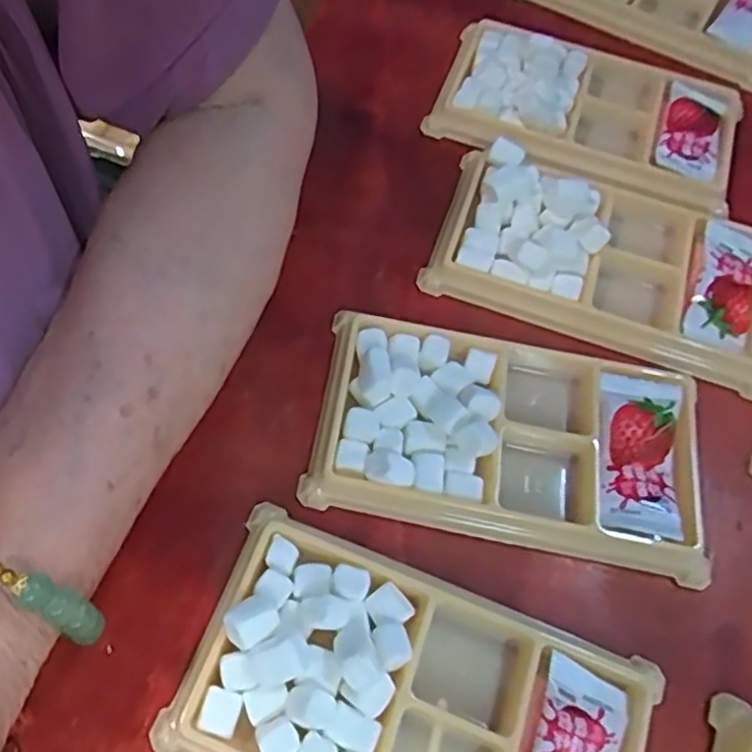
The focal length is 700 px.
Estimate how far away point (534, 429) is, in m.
0.241
